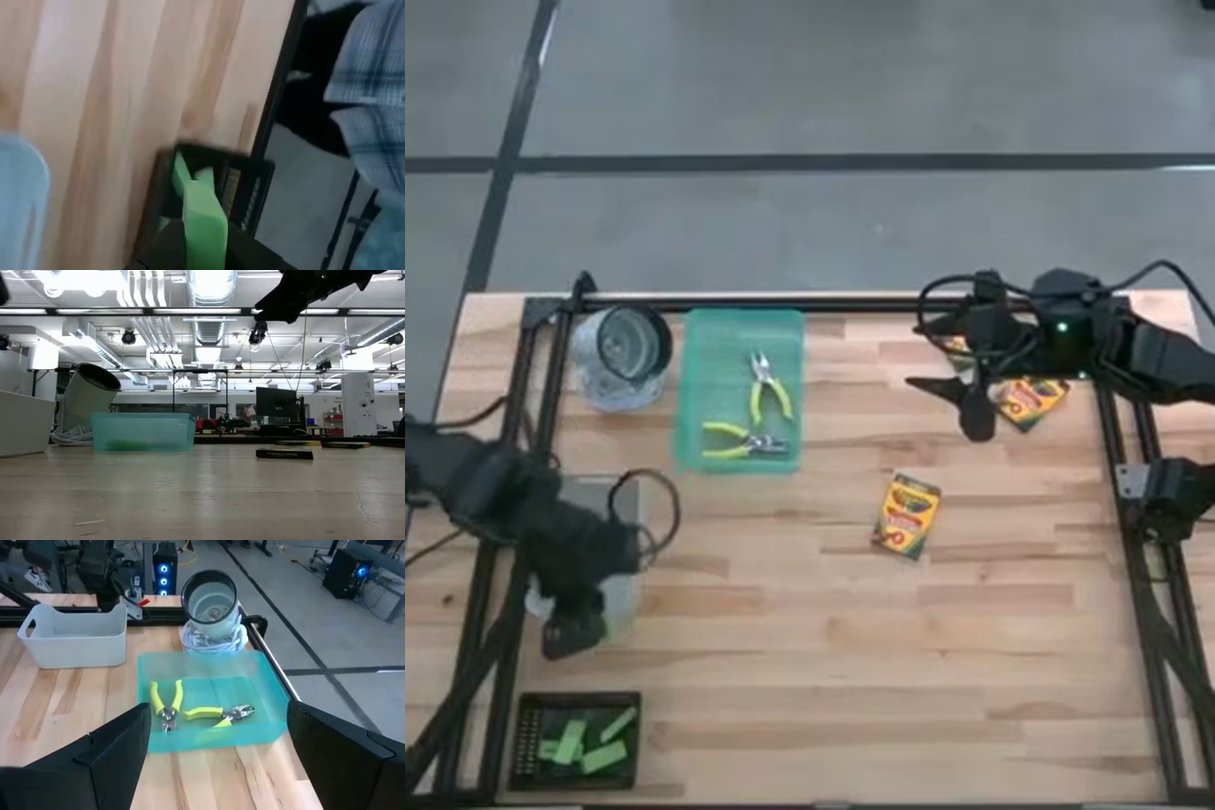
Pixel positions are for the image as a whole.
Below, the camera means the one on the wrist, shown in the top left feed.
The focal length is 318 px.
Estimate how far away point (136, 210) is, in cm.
29.9
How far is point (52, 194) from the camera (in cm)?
25.7
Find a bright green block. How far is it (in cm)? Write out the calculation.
Pixel: (202, 223)
Edges: (185, 236), (227, 236)
Size in pixels = 227 − 185 = 42 px
Physical size ≈ 1.1 cm
Depth = focal length × physical size ÷ size in pixels = 318 × 1.1 ÷ 42 = 8.3 cm
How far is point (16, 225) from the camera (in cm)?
24.9
